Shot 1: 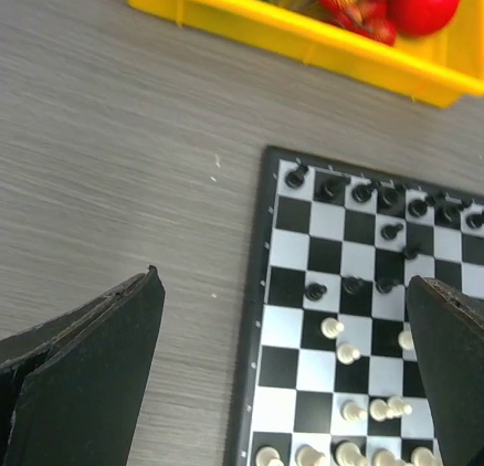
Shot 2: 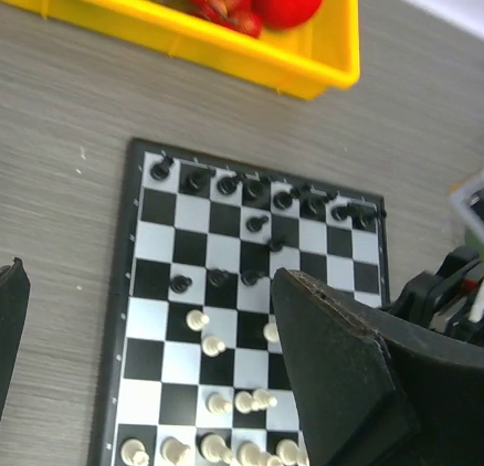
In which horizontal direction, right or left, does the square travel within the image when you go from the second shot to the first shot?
right
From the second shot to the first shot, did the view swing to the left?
yes
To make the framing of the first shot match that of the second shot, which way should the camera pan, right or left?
right
